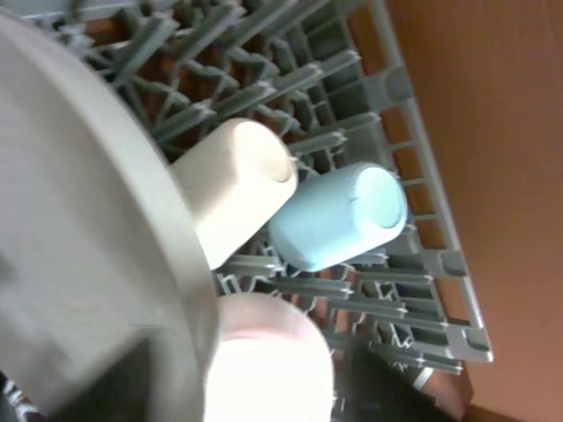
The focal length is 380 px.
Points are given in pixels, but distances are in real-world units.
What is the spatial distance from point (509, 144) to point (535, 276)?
0.170m

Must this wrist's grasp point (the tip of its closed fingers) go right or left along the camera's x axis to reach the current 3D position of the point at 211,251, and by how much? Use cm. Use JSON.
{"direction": "left", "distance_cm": 3.7}

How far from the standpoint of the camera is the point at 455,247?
0.398m

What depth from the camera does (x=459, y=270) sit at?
40.7cm

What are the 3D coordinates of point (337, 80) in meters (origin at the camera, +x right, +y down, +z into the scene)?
(0.057, -0.135, 0.398)

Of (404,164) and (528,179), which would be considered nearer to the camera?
(404,164)

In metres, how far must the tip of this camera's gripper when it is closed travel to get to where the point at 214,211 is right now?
0.141

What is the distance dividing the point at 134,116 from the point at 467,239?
0.444 m

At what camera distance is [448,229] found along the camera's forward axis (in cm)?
39.2

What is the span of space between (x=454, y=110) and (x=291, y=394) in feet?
1.248

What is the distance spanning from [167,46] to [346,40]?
0.578ft

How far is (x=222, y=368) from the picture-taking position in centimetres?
21.6

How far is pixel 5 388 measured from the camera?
8.04 inches

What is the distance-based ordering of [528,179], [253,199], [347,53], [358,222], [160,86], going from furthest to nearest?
[528,179]
[347,53]
[160,86]
[358,222]
[253,199]

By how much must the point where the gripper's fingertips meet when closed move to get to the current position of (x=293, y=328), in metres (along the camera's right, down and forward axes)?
(0.015, 0.037, 0.137)

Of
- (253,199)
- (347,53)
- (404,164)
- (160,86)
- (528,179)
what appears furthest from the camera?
(528,179)

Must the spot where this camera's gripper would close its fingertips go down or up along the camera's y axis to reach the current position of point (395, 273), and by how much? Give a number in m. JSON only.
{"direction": "down", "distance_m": 0.036}

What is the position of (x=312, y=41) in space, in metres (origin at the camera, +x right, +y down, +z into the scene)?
(0.031, -0.176, 0.396)

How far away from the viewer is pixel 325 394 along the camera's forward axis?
0.754 feet

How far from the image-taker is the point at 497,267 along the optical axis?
0.512 m

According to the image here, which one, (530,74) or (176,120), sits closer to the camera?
(176,120)

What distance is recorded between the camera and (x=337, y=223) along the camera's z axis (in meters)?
0.268

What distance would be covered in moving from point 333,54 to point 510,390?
53.7 centimetres

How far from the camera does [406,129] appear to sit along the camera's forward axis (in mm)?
377

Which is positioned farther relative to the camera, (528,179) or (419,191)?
(528,179)

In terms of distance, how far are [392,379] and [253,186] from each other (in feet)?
0.509

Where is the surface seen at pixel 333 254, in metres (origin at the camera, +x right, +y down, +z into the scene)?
(0.038, 0.033, 0.288)
